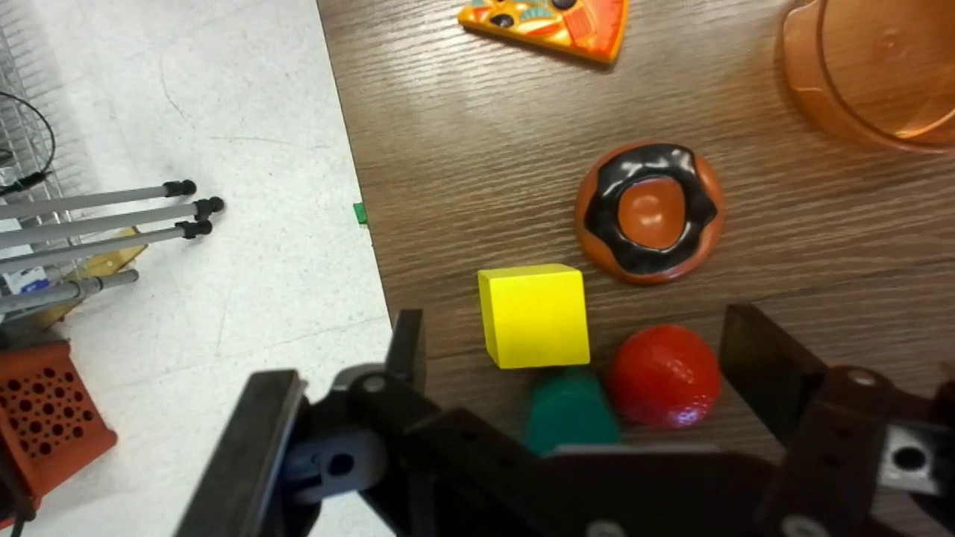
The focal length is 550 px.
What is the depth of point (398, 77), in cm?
25.2
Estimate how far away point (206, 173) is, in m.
1.03
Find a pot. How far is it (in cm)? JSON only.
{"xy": [801, 57], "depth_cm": 19.0}
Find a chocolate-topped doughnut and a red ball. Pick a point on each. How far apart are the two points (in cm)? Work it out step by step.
Chocolate-topped doughnut: at (650, 212), depth ≈ 22.0 cm
Red ball: at (666, 377), depth ≈ 21.7 cm
Difference in the image plane ≈ 6.6 cm
Depth difference = 22.0 - 21.7 = 0.3 cm
Distance = sqrt(difference in the image plane^2 + depth difference^2) = sqrt(6.6^2 + 0.3^2) = 6.6 cm
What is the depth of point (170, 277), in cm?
106.9
